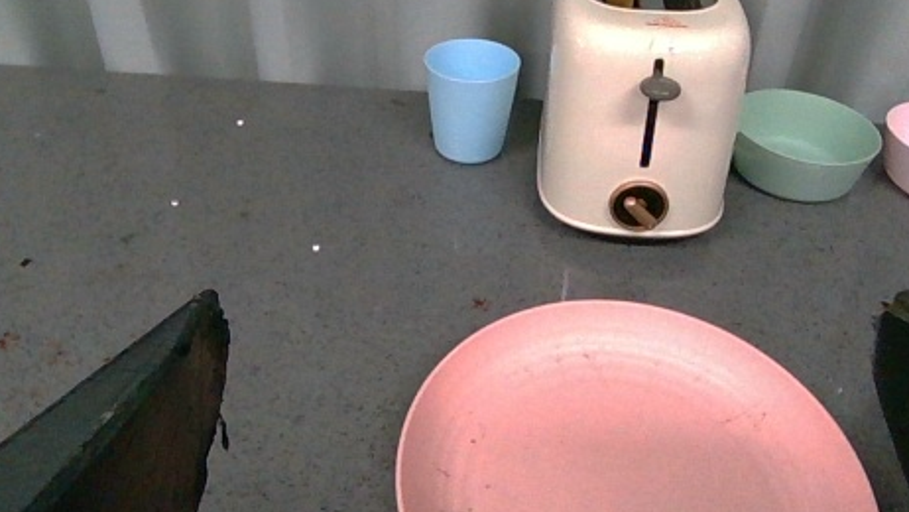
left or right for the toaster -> right
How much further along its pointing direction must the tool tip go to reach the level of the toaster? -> 0.362 metres
